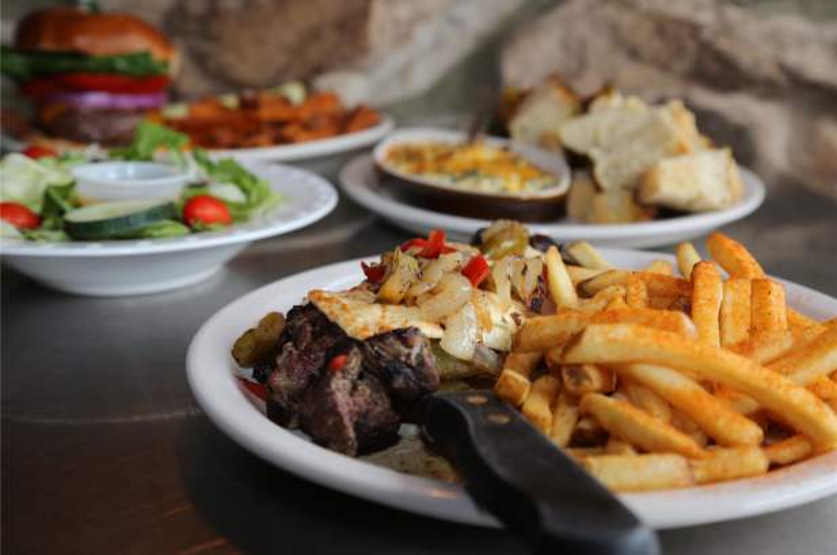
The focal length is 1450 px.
Q1. Can you estimate how wide the french fry at pixel (695, 403) actually is? Tell me briefly.
A1. Close to 1.1 cm.

Q2. Straight-line distance, the french fry at pixel (695, 403) to the white plate at pixel (560, 228)? Tell me briefly.
A2. Just about 28.5 cm.

Q3. I'd like the distance from the camera to the red onion slice at pixel (111, 99). Tell me briefly.
A3. I'd estimate 114.1 cm.

Q4. How long is the white plate at pixel (560, 228)? Tell me briefly.
A4. 23.1 cm end to end.

Q5. What's the biggest dimension of the white bowl at pixel (129, 181)? Tell me briefly.
A5. 6.4 cm end to end.

Q6. I need the length of the red onion slice at pixel (111, 99). Tell me briefly.
A6. About 9.3 cm, I think.

Q7. Tell me which of the steak at pixel (299, 360) and the cucumber slice at pixel (115, 219) is more distant from the lens. Tell me briefly.
A7. The cucumber slice lies farther out.

Q8. wondering how long the cucumber slice at pixel (115, 219) is
Tell me briefly.
A8. I'd put the cucumber slice at pixel (115, 219) at 5.7 cm.

